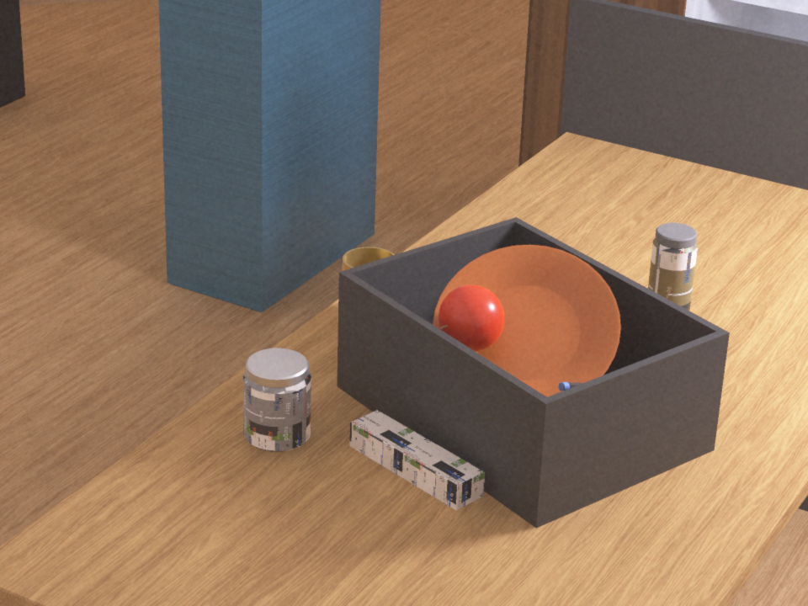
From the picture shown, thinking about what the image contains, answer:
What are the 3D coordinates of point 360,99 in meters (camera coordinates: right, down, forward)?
(-0.095, -0.446, 4.042)

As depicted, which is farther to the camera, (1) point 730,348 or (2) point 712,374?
(1) point 730,348

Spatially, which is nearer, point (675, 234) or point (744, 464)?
point (744, 464)

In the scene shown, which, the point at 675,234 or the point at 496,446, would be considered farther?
the point at 675,234

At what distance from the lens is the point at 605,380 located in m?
2.140

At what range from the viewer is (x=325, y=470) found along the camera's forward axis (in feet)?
7.423

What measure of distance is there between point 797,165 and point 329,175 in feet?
4.109

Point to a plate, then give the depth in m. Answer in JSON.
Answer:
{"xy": [545, 315], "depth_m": 2.335}

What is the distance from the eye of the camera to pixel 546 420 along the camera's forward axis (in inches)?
82.72

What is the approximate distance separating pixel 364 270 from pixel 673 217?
0.759 metres

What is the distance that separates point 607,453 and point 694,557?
16.4cm

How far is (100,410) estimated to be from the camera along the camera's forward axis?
3.543 metres

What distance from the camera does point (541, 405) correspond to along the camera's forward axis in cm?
209.7

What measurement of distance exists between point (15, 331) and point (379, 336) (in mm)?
1669

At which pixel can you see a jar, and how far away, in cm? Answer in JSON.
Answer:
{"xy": [673, 263], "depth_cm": 254.6}

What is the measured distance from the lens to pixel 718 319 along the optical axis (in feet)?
8.691

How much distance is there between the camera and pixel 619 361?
241.9cm

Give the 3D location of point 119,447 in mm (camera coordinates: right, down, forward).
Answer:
(-530, 268, 3428)

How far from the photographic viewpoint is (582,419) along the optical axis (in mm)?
2141
